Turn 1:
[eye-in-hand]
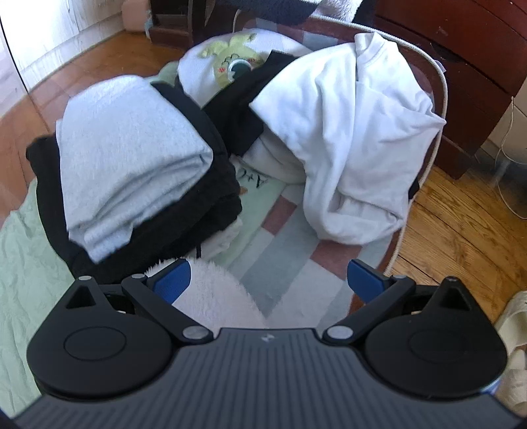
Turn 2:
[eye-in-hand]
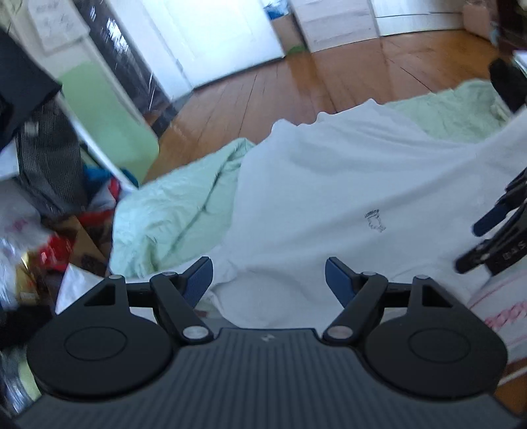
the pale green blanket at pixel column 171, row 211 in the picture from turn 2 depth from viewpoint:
0.53m.
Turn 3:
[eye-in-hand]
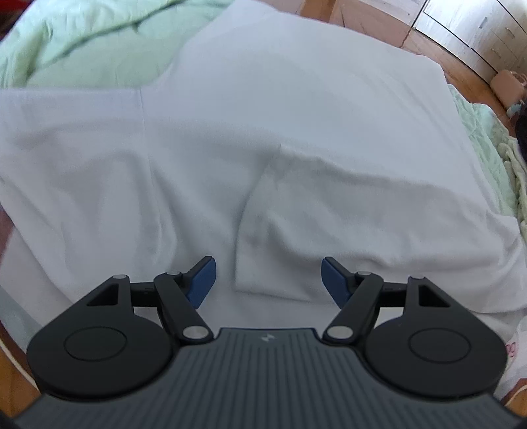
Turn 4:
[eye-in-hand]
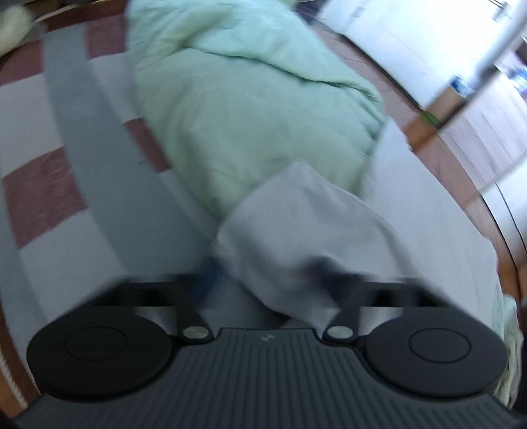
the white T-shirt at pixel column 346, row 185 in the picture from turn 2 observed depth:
0.43m.
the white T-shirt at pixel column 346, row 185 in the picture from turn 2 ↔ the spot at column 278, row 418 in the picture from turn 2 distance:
0.43m.
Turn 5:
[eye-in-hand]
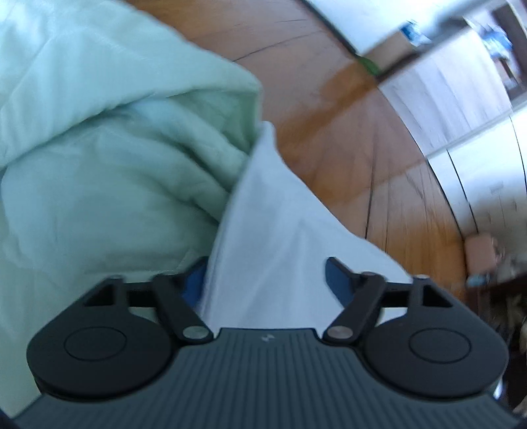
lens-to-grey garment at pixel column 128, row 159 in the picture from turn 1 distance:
0.22m.
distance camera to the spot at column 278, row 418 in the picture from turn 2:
0.03m.
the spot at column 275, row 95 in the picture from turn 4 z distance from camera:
0.25m.
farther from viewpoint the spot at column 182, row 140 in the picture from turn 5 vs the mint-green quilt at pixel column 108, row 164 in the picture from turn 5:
The spot at column 182, row 140 in the picture from turn 5.
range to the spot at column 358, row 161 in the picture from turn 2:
0.46m.
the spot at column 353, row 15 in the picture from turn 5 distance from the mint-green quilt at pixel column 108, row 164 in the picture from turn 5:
1.14m.
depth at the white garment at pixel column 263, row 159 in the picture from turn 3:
0.20m.
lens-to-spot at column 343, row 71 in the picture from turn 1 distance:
0.30m.
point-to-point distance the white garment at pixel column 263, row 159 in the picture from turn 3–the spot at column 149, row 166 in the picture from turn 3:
0.09m.
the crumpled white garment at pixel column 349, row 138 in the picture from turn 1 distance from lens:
0.31m.
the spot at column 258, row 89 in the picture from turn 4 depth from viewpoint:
0.24m.
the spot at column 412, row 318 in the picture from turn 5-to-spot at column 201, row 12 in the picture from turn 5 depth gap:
0.27m.
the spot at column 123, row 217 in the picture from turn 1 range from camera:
0.21m.
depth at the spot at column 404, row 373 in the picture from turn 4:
0.04m.
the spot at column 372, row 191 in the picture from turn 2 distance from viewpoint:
0.40m.
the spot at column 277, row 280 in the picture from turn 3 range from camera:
0.16m.
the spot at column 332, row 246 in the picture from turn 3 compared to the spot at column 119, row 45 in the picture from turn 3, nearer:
The spot at column 332, row 246 in the picture from turn 3.
